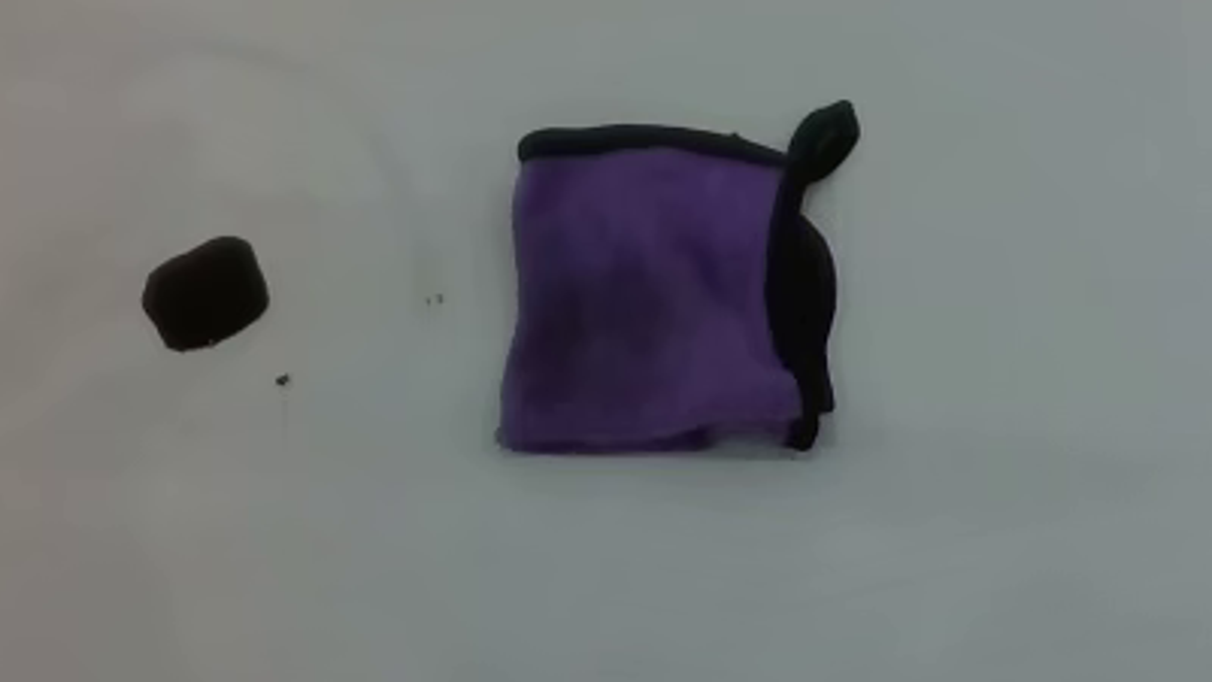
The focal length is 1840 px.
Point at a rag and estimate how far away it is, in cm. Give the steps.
Position in the image: (649, 298)
Opposite edges: (516, 277), (834, 277)
Size in pixels = 834 - 516 = 318 px
Real size ≈ 10.3 cm
Depth = focal length * real size / size in pixels = 1840 * 10.3 / 318 = 59.6 cm
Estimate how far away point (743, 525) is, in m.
0.553
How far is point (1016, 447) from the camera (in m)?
0.565
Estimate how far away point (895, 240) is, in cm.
61.0
